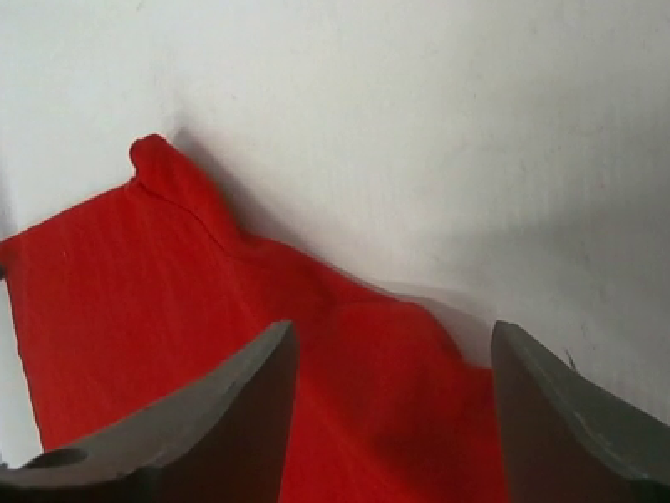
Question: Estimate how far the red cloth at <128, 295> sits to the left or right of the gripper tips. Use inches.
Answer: left 6.0 in

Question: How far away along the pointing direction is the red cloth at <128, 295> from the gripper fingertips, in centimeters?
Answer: approximately 14.5 cm

